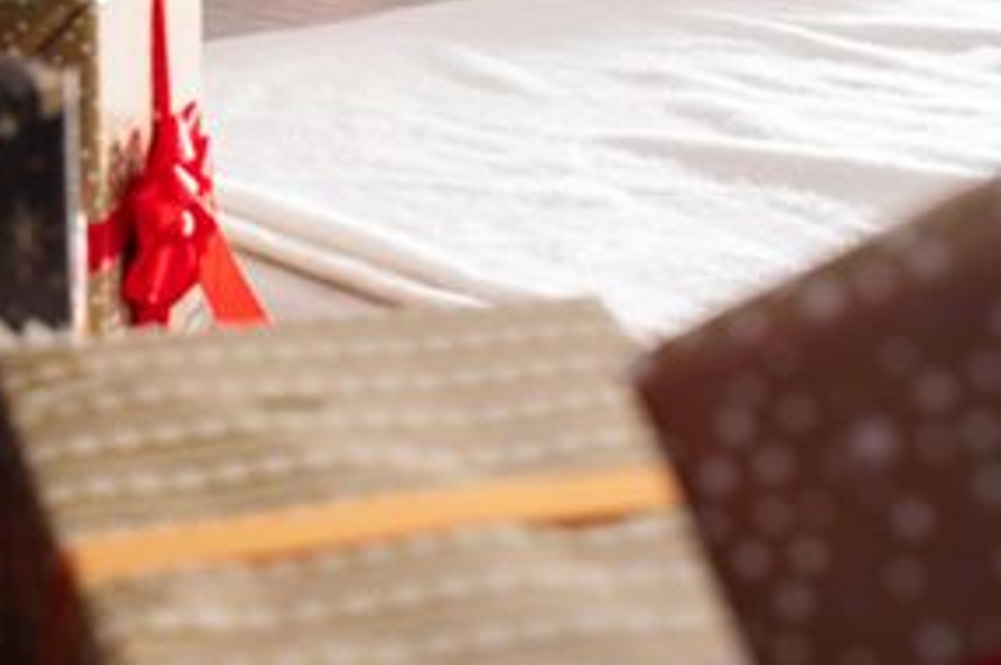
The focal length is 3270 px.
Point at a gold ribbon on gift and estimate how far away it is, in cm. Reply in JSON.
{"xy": [372, 523], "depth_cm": 113.3}
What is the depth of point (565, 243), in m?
2.112
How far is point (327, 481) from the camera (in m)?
1.150
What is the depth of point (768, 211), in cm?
217.4
